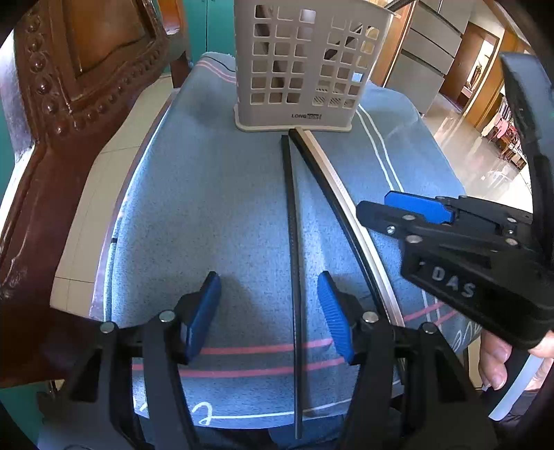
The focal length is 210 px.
### depth check: the point at <136, 224> vs the cloth at <207, 207>, which is farther
The cloth at <207, 207>.

### Please report the distance between the lens and the beige perforated utensil holder at <297, 69>.
Approx. 0.153 meters.

### Which sits closer to the camera, the point at <118, 69> or the point at <311, 81>, in this frame?
The point at <118, 69>.

### In this picture, how far from the camera is the point at <199, 103>?
Approx. 0.201 meters.

### Under 0.081 meters from the camera, the point at <281, 156>?
No.

### For this image, determine the depth of the point at <434, 179>.
Approx. 0.195 meters.

### need distance the beige perforated utensil holder at <297, 69> to the cloth at <207, 207>
Approx. 0.143 meters.

